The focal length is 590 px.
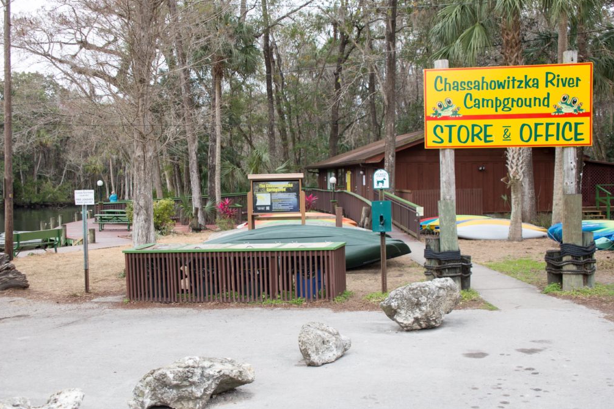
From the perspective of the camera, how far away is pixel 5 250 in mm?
16224

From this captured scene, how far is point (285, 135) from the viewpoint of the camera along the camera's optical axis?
47.4 meters

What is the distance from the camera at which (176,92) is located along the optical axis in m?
22.2

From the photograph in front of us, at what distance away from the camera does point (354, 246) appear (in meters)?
13.2

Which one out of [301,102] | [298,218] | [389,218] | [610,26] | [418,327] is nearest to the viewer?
[418,327]

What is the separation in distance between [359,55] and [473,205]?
19.7m

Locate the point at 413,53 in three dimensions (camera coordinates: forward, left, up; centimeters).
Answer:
(3695, -670, 952)

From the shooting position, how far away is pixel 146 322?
29.2 ft

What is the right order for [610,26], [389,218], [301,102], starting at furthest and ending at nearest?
[301,102]
[610,26]
[389,218]

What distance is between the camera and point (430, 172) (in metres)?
25.8

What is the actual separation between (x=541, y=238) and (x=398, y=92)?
112 feet

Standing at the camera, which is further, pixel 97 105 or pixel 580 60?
pixel 580 60

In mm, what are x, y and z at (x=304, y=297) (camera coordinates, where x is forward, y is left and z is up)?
(9905, 46, -1575)

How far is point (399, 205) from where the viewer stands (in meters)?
21.0

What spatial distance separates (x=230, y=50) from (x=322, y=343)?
22952 mm

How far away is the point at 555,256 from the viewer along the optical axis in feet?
33.8

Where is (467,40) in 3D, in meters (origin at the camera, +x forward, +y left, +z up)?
(18.34, -5.00, 5.12)

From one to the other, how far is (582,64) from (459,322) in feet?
17.4

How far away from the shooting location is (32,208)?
7259cm

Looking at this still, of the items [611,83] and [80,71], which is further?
[611,83]

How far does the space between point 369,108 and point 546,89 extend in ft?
141

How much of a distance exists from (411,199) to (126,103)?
39.1 ft

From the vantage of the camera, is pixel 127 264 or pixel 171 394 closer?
pixel 171 394
